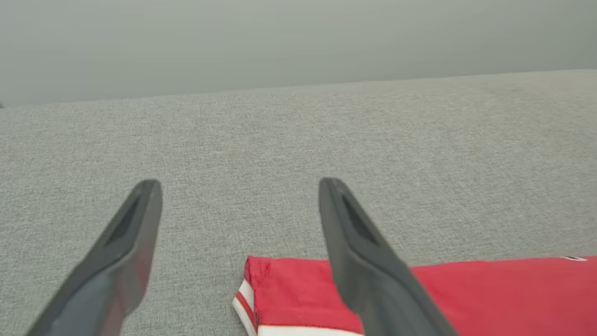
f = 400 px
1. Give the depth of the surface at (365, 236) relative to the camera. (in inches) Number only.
3.5
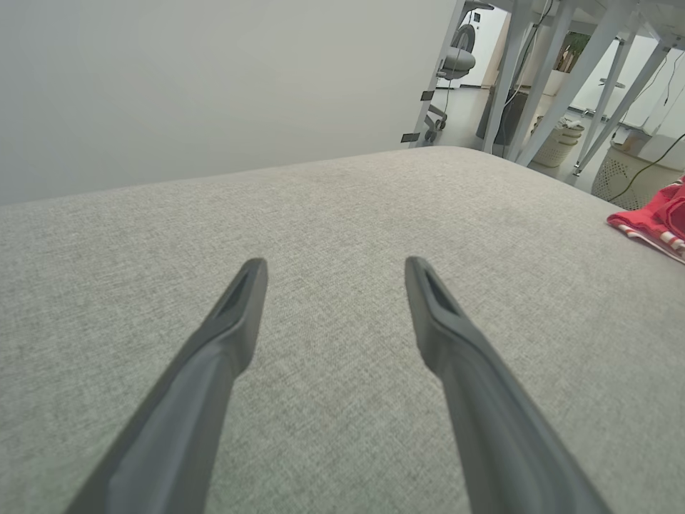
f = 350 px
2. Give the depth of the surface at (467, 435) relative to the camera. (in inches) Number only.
2.7
